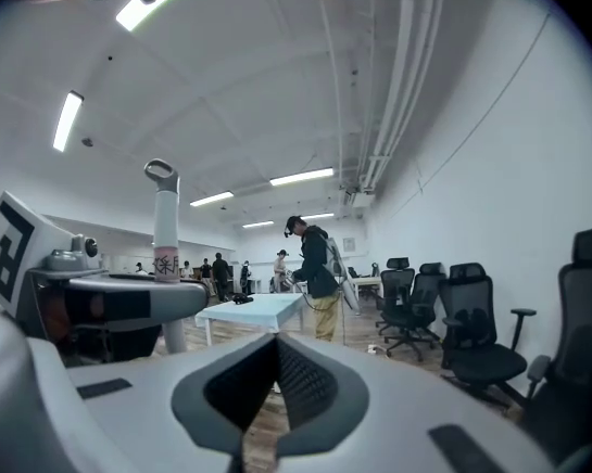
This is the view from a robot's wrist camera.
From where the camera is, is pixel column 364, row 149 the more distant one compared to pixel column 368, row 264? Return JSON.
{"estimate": false}
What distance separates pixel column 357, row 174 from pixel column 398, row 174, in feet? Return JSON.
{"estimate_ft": 3.7}
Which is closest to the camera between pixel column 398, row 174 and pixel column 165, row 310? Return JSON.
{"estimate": "pixel column 165, row 310"}
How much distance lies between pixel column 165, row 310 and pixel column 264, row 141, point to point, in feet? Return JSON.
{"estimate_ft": 11.7}
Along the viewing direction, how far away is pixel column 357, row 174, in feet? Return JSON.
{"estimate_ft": 12.6}
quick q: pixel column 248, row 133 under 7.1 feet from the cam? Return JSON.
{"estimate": false}
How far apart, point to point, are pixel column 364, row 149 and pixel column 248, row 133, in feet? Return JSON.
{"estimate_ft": 7.2}
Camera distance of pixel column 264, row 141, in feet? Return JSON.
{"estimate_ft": 9.9}
